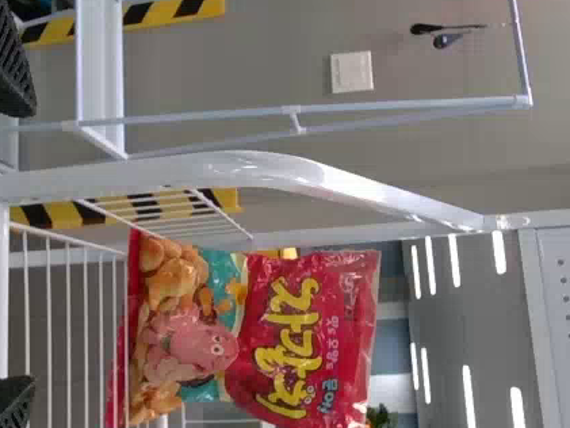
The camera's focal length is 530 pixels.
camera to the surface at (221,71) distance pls roughly 5.5 ft
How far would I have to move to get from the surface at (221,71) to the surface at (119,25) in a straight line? roughly 1.1 ft
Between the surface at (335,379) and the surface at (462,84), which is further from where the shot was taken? the surface at (462,84)
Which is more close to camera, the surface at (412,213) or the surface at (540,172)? the surface at (412,213)
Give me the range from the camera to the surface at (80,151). roughly 5.4 ft
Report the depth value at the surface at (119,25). roughly 5.2 ft
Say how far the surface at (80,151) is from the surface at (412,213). roughly 4.8 ft
